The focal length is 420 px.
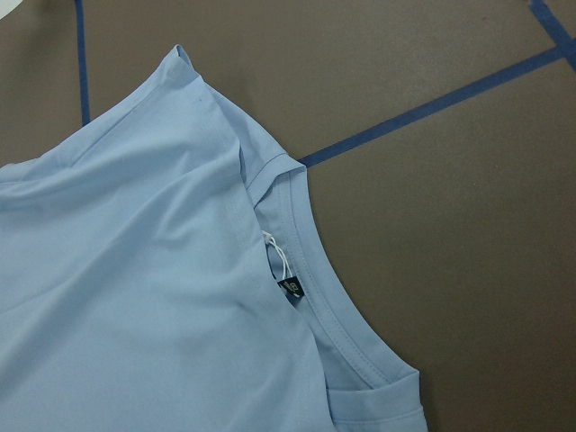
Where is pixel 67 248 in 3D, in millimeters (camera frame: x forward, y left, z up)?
(379, 201, -31)

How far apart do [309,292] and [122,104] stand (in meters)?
0.254

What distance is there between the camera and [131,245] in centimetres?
35.2

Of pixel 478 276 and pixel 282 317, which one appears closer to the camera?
pixel 478 276

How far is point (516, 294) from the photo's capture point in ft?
0.787

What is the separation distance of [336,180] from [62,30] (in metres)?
0.414

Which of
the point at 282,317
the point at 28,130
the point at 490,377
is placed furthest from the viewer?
the point at 28,130

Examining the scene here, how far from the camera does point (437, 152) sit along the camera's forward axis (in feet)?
0.931

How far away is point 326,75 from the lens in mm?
338

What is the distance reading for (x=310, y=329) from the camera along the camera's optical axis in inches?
10.79

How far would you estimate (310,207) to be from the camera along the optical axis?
0.305 metres

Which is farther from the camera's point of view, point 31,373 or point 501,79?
point 31,373

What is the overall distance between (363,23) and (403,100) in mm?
84

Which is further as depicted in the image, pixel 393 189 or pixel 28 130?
pixel 28 130

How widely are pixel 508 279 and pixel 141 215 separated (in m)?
0.277

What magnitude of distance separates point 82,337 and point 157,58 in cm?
27.4

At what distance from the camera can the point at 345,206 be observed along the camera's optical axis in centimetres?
29.5

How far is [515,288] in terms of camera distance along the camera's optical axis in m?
0.241

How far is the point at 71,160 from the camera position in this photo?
407mm

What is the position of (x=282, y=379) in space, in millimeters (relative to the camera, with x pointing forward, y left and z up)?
(270, 5, -107)

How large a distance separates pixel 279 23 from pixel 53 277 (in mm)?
306

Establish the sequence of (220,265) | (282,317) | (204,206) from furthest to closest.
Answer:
(204,206), (220,265), (282,317)

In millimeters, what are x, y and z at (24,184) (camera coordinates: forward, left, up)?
(409, 261, 29)
